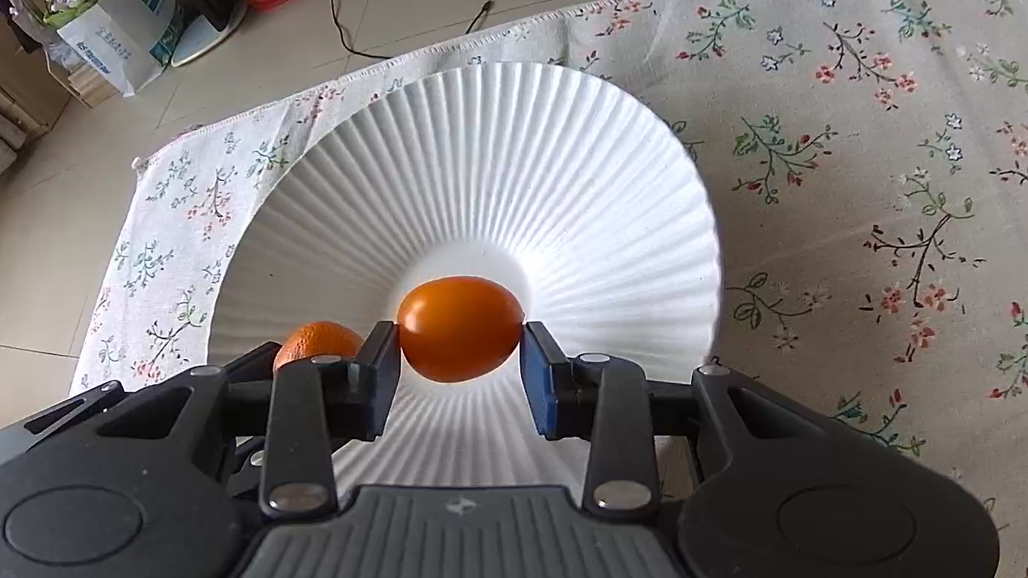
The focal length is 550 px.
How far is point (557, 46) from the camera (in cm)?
28.1
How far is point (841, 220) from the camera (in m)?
0.18
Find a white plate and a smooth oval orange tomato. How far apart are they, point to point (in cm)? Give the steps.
White plate: pixel (530, 177), depth ≈ 22.5 cm
Smooth oval orange tomato: pixel (457, 324), depth ≈ 13.5 cm
Offset in the image plane ≈ 5.1 cm
Depth offset = 22.5 - 13.5 = 9.0 cm
Total distance = √(offset in the image plane² + depth offset²) = √(5.1² + 9.0²) = 10.3 cm
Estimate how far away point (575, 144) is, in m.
0.21
